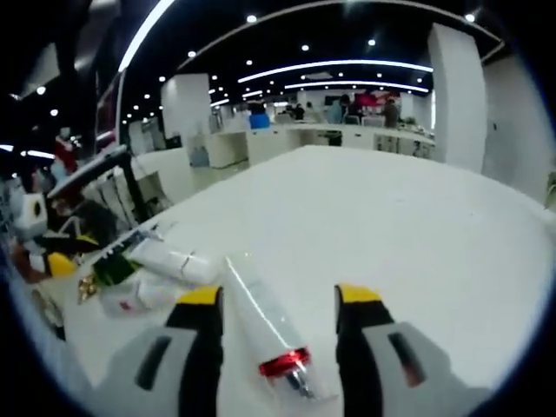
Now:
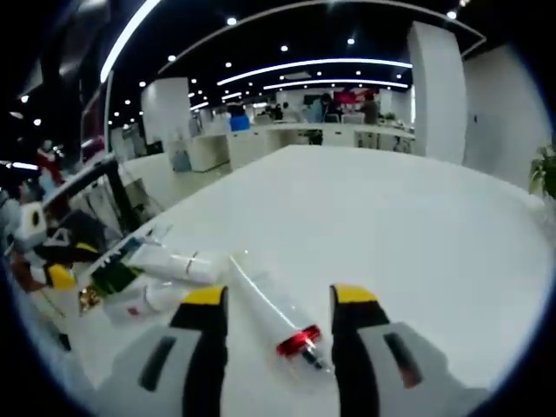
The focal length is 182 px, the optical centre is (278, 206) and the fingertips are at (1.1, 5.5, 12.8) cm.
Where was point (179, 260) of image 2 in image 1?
[177, 257]
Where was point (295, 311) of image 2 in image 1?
[284, 324]
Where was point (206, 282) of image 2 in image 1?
[200, 283]
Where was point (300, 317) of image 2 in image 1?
[289, 332]
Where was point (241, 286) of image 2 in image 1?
[235, 291]
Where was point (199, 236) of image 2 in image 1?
[204, 233]
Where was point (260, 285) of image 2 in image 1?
[253, 292]
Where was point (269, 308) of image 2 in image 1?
[259, 319]
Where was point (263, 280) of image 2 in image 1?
[257, 287]
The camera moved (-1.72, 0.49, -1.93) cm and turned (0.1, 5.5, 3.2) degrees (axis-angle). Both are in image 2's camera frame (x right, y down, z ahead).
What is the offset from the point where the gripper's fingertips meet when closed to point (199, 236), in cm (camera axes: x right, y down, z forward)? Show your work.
Match in image 1: (204, 233)
Lens distortion: too large to triangulate
Depth by eye ≈ 30.4 cm
Right of the camera ≈ -14.2 cm
Down from the camera ≈ 5.4 cm
From the fingertips = (right, down, depth) - fingertips = (-14.2, 5.4, 30.4) - (1.1, 5.5, 12.8) = (-15.3, -0.1, 17.6) cm
Would the fingertips close on that exact spot? no
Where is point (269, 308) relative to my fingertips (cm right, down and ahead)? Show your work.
Match in image 1: (259, 319)
Lens distortion: too large to triangulate
Depth by eye ≈ 13.8 cm
Right of the camera ≈ -0.7 cm
Down from the camera ≈ 8.7 cm
From the fingertips = (right, down, depth) - fingertips = (-0.7, 8.7, 13.8) - (1.1, 5.5, 12.8) = (-1.8, 3.2, 1.0) cm
Would the fingertips close on that exact spot? no
